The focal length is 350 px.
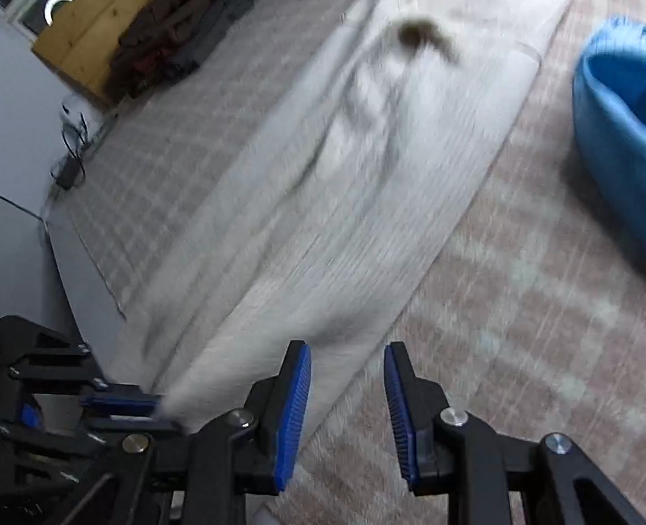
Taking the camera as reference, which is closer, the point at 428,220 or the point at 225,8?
the point at 428,220

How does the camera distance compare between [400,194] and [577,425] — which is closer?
[577,425]

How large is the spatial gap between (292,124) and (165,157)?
190 millimetres

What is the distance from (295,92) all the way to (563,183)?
21.8 cm

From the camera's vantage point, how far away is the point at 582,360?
123 millimetres

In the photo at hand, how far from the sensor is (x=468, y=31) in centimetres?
20.4

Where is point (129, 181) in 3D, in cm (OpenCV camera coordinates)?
(-24.8, -10.2, 39.6)

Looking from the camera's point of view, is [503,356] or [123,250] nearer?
[503,356]

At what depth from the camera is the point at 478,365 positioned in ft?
0.486

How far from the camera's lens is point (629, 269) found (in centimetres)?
12.2

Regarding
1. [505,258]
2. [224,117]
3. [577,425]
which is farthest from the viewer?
[224,117]

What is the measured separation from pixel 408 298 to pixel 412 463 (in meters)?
0.115

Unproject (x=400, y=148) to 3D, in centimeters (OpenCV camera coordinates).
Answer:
(4.5, -6.7, 19.8)

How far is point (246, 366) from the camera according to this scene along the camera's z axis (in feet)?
0.582

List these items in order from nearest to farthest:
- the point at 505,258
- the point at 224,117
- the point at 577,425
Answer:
the point at 577,425 → the point at 505,258 → the point at 224,117

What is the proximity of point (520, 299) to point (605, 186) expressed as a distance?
0.074 meters

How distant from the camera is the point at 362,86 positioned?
22.8 centimetres

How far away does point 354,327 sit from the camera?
0.183 metres

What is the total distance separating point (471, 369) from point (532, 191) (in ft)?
0.316

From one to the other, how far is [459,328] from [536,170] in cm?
9.5

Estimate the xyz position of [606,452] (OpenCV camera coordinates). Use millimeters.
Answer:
(117, 81, 97)

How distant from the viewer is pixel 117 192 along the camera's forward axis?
40.4 cm

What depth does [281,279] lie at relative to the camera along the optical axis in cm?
19.5
